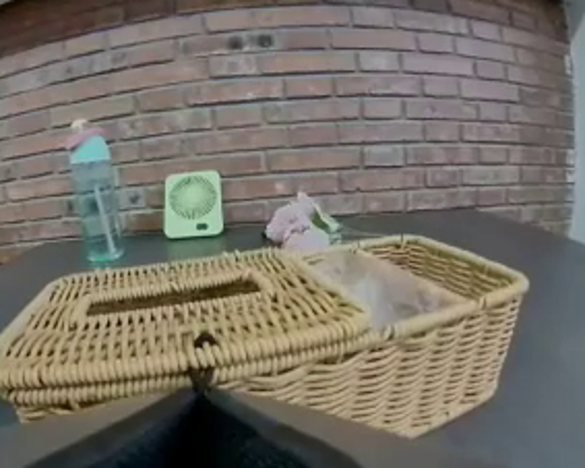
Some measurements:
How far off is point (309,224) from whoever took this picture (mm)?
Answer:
Looks like 503 millimetres.
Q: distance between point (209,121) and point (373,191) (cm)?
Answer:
The distance is about 45.1 centimetres.
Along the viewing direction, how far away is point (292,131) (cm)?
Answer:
Depth: 75.5 centimetres.
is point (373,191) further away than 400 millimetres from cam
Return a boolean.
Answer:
True
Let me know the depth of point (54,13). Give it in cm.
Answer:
Depth: 55.1 centimetres.
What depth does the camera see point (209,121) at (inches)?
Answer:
Roughly 27.9 inches.
